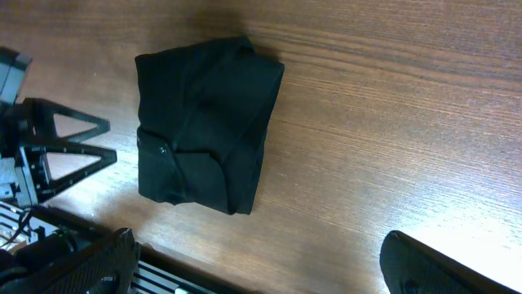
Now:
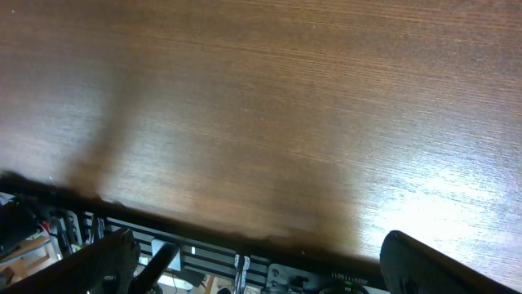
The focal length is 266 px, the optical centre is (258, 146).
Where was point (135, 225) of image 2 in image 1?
[163, 271]
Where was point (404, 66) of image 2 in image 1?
[434, 151]
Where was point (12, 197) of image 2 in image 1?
[56, 229]
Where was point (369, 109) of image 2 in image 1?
[400, 187]
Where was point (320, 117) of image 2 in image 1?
[351, 188]
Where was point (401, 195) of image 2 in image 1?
hidden
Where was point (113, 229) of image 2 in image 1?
[141, 272]
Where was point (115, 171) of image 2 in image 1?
[151, 215]
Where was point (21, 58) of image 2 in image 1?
[91, 109]
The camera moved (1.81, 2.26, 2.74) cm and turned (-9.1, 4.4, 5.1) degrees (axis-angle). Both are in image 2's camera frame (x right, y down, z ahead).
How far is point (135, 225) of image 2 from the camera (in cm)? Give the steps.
In image 1: (163, 271)
Lens distortion: small
Without the rotation = (163, 271) rotated by (9.1, -4.4, -5.1) degrees = (155, 234)
Disparity in x = 155 - 135 = 20 px
Pixels from centre = 155 - 258 = -103 px
Depth = (focal length * move right - pixels from centre * move ahead) / disparity = (266 * 1.81 - (-103) * 2.74) / 20 = (481.46 - (-282.22)) / 20 = 763.68 / 20 = 38.2 cm
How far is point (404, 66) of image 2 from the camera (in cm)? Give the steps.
In image 1: (434, 151)
Lens distortion: small
Without the rotation = (434, 151) rotated by (9.1, -4.4, -5.1) degrees = (406, 95)
Disparity in y = 95 - 66 = 29 px
Pixels from centre = 95 - 146 = -51 px
Depth = (focal length * move down - pixels from centre * move ahead) / disparity = (266 * 2.26 - (-51) * 2.74) / 29 = (601.16 - (-139.74)) / 29 = 740.9 / 29 = 25.5 cm
